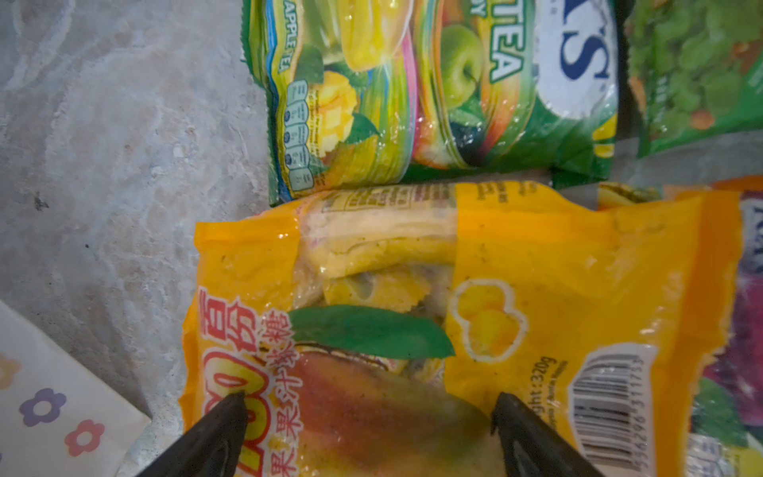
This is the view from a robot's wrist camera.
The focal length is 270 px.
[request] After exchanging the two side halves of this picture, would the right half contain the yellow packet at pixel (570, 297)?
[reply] No
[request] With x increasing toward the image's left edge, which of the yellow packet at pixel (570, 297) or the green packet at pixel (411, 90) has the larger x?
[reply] The green packet
